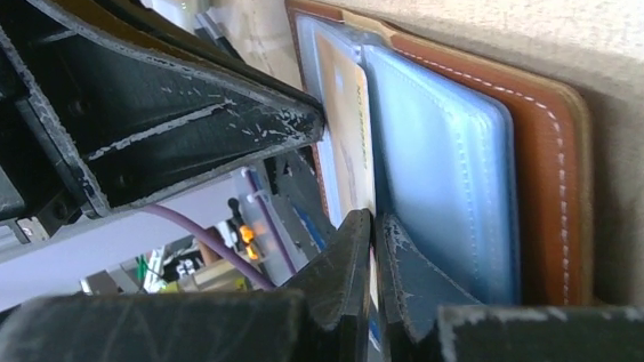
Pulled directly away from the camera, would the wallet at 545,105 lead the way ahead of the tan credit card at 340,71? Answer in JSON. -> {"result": "no"}
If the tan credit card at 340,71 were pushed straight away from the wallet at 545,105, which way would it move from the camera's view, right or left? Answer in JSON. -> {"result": "left"}
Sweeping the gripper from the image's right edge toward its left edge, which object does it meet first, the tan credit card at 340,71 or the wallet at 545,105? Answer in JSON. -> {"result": "the wallet"}
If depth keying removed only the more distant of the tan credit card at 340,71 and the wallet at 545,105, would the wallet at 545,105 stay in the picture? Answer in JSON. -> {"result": "yes"}
